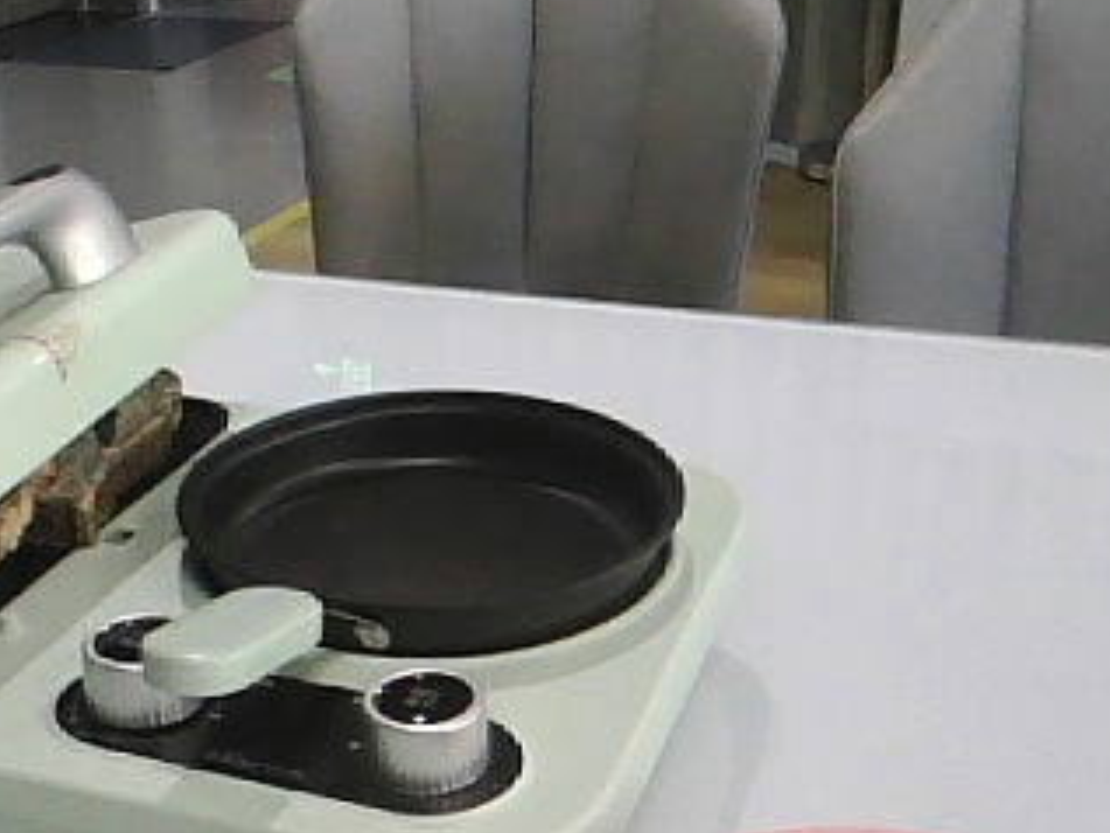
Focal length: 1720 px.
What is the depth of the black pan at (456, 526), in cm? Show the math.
Actual span ≈ 15.5 cm
Edge pixels: (180, 523), (674, 523)
Apparent span = 674 - 180 = 494 px
Distance from the camera = focal length · actual span / apparent span = 1720 · 15.5 / 494 = 54.0 cm
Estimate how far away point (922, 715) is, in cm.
57.1
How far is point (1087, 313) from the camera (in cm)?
128.2
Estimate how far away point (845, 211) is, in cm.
124.8
